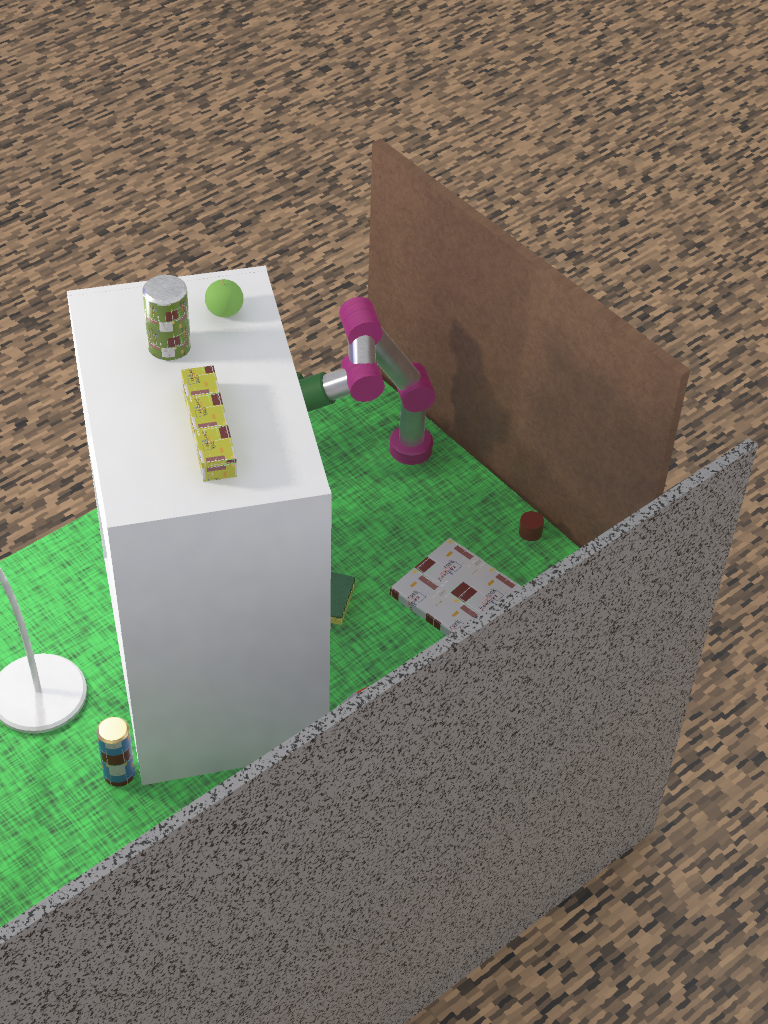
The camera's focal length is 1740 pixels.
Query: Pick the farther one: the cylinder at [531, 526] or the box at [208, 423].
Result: cylinder
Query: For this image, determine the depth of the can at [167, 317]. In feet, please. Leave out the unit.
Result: 8.5
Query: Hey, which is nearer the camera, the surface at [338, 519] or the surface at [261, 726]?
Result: surface at [261, 726]
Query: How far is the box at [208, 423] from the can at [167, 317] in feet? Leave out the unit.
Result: 0.6
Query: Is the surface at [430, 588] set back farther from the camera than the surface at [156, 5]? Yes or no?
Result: No.
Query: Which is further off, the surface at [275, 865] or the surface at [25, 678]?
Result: surface at [25, 678]
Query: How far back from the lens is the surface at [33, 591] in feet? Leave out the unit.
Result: 10.5
